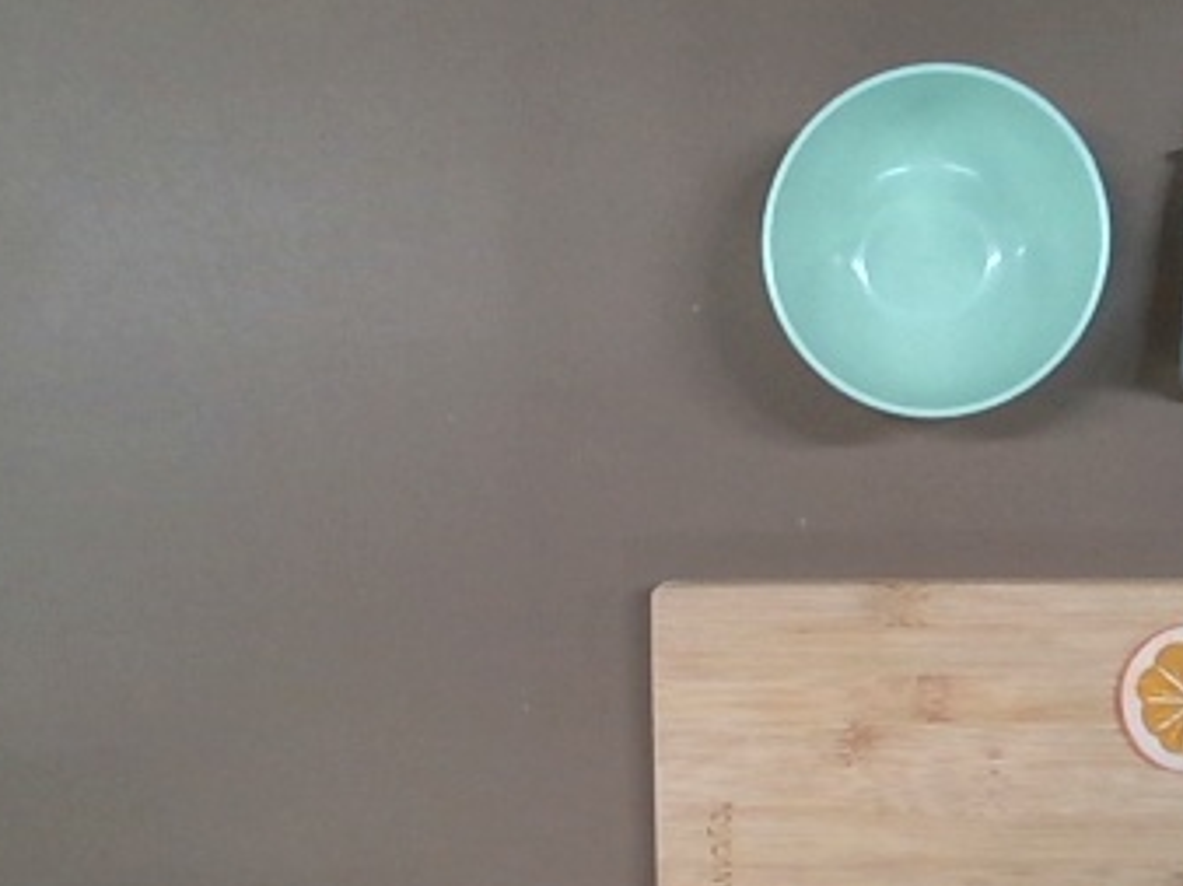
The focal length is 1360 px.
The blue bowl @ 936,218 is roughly twelve centimetres across.
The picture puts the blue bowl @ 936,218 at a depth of fifty-one centimetres.
